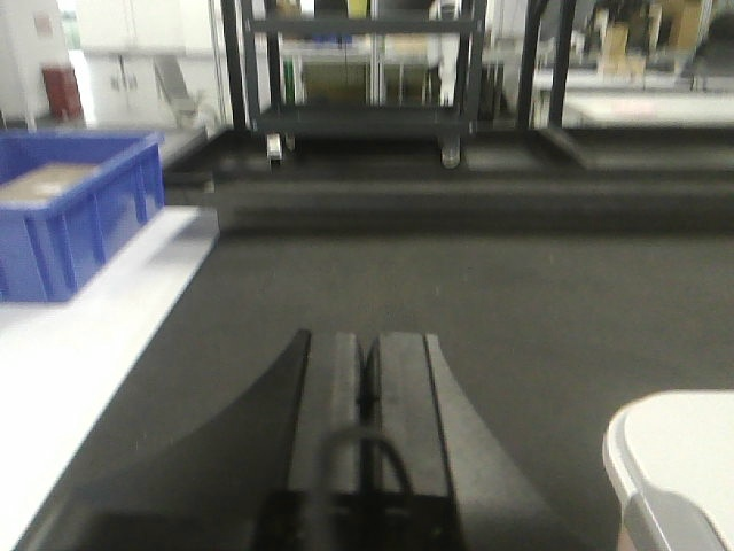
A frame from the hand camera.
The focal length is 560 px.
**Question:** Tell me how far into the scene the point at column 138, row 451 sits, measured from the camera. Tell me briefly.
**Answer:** Looks like 52.6 cm.

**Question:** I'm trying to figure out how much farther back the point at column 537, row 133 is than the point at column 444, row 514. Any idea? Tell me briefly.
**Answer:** 162.3 cm, approximately.

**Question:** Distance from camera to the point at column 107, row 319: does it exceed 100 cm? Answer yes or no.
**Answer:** no

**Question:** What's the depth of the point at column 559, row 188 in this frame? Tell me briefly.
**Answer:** Approximately 100.1 cm.

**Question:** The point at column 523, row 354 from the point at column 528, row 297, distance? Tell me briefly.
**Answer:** Roughly 14.2 cm in a straight line.

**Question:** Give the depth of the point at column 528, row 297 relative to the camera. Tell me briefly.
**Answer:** Close to 79.9 cm.

